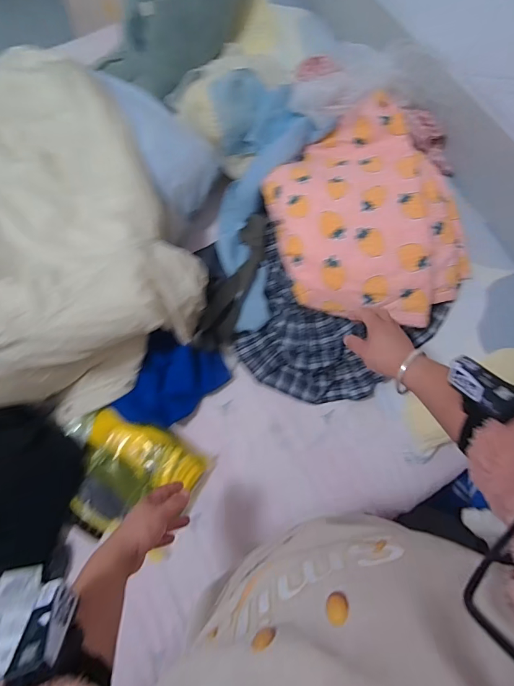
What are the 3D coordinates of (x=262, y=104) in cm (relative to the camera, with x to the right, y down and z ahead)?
(1.2, -51.8, 74.0)

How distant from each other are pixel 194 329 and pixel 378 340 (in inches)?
14.92

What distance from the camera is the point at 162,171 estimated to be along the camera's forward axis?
73.6 cm

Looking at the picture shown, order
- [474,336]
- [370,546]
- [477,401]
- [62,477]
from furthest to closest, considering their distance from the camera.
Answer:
[62,477], [474,336], [477,401], [370,546]

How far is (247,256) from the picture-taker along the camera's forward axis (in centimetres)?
80.5

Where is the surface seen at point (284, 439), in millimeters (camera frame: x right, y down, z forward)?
(62, 186, 813)

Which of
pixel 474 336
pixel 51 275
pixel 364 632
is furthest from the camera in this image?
pixel 474 336

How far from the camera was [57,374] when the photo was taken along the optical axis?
73.5cm

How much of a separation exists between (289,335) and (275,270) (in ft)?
0.454

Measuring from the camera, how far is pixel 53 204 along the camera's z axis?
27.01 inches

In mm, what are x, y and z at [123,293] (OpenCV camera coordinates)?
(-221, -92, 643)

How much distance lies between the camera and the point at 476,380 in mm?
358

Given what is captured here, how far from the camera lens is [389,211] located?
640 mm

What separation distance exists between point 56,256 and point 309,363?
50.8 cm

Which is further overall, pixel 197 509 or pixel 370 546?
pixel 197 509

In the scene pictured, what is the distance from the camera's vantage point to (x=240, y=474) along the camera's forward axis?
0.804 m

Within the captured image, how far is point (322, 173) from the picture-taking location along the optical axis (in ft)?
2.274

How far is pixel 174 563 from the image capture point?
77.8cm

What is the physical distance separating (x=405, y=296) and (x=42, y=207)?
67.8cm

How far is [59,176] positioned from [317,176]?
49.1cm

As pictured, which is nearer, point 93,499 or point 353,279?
point 353,279

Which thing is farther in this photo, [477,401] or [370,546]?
[477,401]

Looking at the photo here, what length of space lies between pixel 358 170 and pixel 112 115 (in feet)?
1.615
